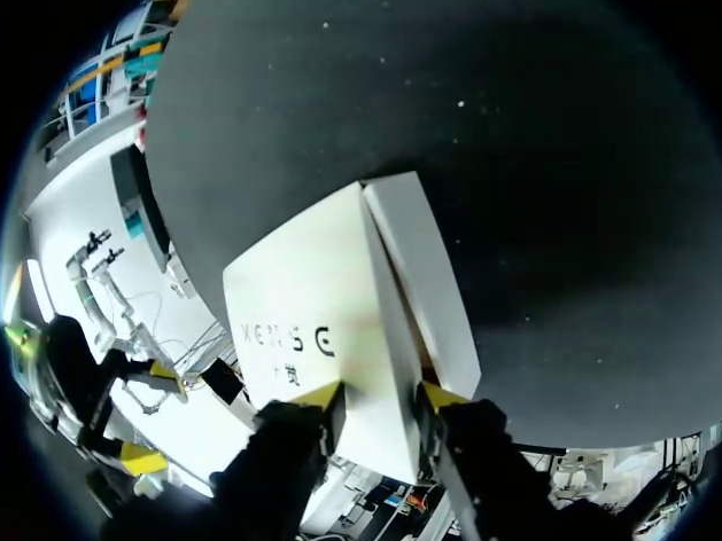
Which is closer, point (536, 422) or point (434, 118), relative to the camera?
point (434, 118)

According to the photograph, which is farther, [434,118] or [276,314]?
[276,314]

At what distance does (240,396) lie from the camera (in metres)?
2.654

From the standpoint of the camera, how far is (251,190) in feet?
0.616

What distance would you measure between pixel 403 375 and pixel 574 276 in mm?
93

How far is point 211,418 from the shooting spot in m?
2.267

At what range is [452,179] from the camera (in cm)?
9.7

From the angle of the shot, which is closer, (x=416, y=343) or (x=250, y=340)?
(x=416, y=343)

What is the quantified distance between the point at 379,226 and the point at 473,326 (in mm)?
86

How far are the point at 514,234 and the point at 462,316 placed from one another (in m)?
0.056

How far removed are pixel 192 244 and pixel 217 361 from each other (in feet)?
5.777

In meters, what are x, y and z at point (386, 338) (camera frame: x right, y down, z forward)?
(0.009, 0.026, 0.087)

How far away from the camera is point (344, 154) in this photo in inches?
4.79

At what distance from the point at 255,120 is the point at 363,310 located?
0.532 ft

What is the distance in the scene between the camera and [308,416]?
0.223 ft

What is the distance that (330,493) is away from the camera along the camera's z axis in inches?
112.31

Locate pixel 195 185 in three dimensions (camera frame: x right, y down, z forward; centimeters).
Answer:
(-23.0, -12.3, 26.1)

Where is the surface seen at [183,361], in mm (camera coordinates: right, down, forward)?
(-1480, 699, 1469)

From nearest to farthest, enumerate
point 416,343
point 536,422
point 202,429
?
point 416,343 < point 536,422 < point 202,429

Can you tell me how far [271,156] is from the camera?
0.154m

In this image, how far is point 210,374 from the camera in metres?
1.575

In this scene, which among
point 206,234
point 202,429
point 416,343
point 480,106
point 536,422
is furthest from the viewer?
point 202,429

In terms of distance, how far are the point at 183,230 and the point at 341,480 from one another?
15.555 feet
